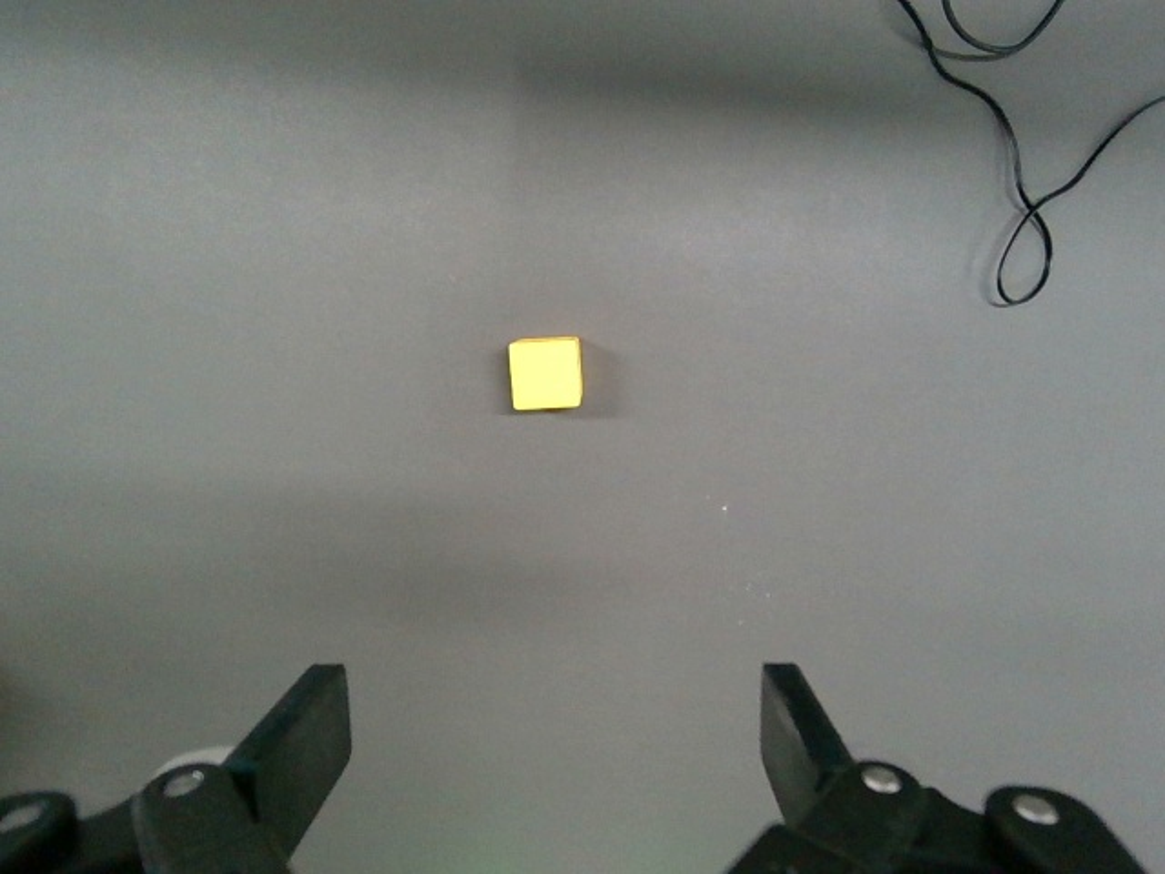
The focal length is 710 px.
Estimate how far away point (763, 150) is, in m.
0.538
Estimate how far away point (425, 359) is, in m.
0.568
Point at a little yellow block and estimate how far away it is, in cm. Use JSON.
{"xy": [543, 363], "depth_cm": 50.9}
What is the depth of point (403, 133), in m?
0.541
